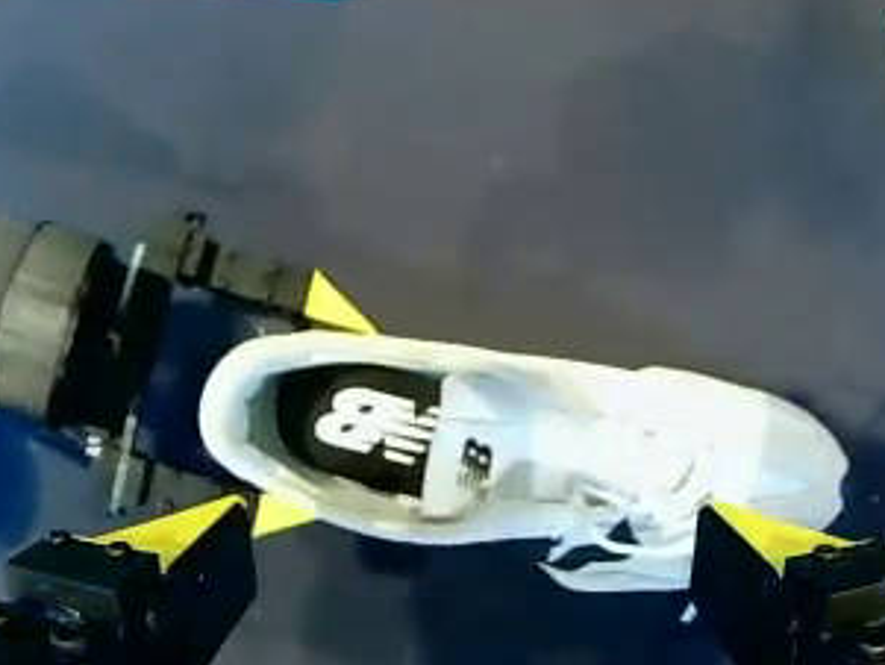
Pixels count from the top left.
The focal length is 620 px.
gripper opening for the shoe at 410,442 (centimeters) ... 7
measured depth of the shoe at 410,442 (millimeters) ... 264
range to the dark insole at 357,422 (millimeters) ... 264
